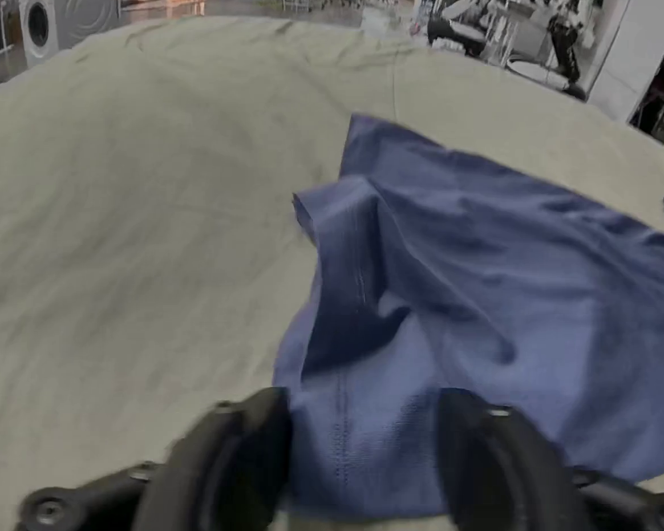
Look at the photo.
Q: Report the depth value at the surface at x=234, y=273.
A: about 163 mm
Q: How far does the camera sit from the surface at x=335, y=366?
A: about 140 mm
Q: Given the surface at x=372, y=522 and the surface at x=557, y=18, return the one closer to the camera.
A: the surface at x=372, y=522
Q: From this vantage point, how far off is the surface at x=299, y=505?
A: about 106 mm
